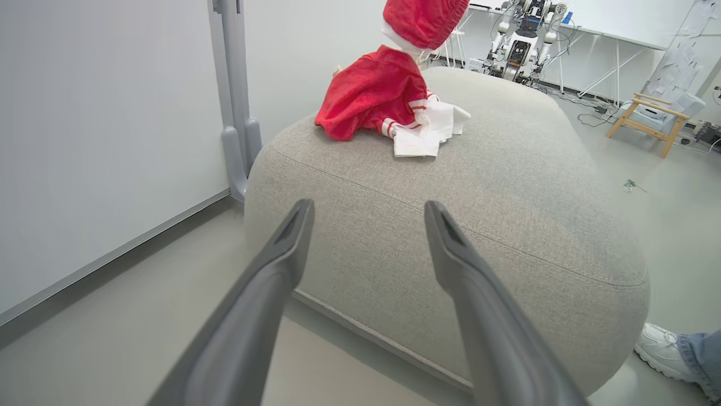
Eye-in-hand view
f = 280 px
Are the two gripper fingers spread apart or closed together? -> Spread apart
How far from the wooden chair at (654,115) is the rounded cushion at (450,186)? Use cm. -> 299.7
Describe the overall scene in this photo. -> A gripper with two grey fingers faces a large, rounded, upholstered seat with red and white fabric items on it. The room has a pale, glossy floor and white panels, with robotic equipment and a small wooden piece of furniture in the background. Part of a person's leg and foot shows at the right edge.
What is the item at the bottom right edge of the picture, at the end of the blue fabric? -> A white shoe
